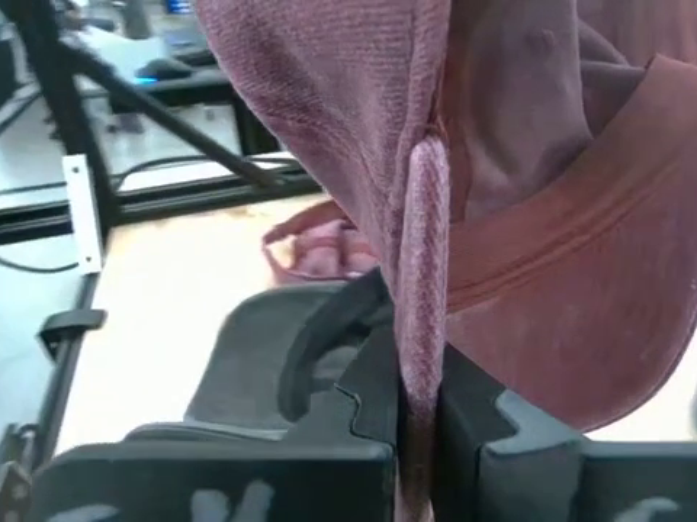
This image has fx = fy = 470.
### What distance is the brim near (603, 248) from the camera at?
13.6 cm

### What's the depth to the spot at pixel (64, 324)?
48.0 cm

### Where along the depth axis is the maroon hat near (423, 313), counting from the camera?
7.4 cm

